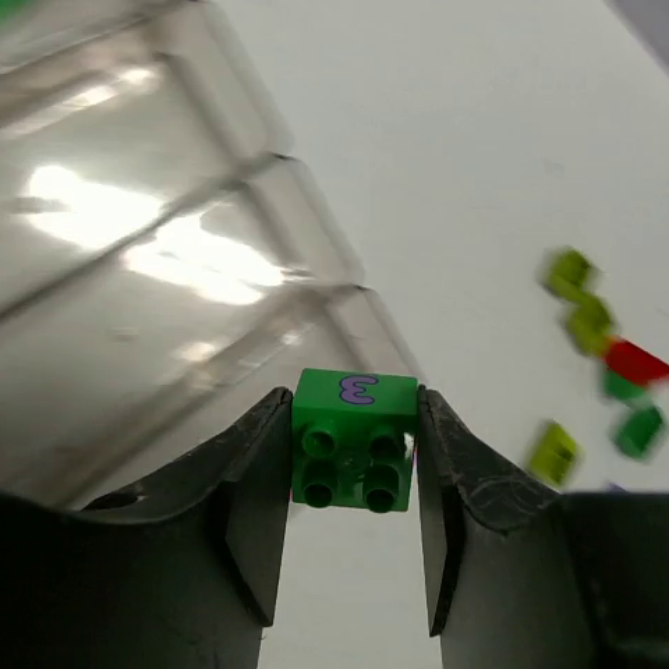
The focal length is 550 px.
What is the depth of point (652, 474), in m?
0.552
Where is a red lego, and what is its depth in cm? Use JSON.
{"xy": [629, 361], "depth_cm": 48.5}
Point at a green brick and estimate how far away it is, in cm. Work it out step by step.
Position in the image: (353, 418)
Edge pixels: (346, 506), (357, 373)
Apparent span = sqrt((357 - 346)^2 + (506 - 373)^2) = 133 px
Physical span: about 3.5 cm
Distance = focal length * physical span / apparent span = 550 * 3.5 / 133 = 14.5 cm
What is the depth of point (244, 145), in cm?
32.3
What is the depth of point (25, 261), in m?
0.270
